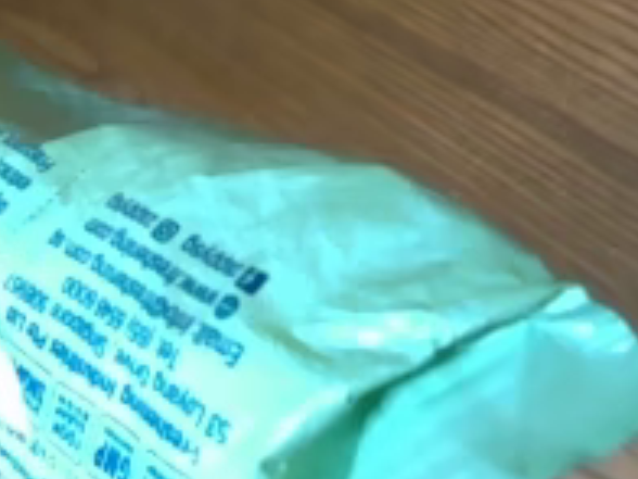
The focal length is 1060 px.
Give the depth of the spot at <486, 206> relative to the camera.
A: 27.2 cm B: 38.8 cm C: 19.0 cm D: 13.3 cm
B
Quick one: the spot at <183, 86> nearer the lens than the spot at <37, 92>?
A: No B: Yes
A
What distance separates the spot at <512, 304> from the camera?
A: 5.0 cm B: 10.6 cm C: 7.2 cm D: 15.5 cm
C
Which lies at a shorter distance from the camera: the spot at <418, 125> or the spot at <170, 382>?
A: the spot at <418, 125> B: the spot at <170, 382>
B
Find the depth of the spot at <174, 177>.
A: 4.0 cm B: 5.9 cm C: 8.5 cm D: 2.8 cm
C
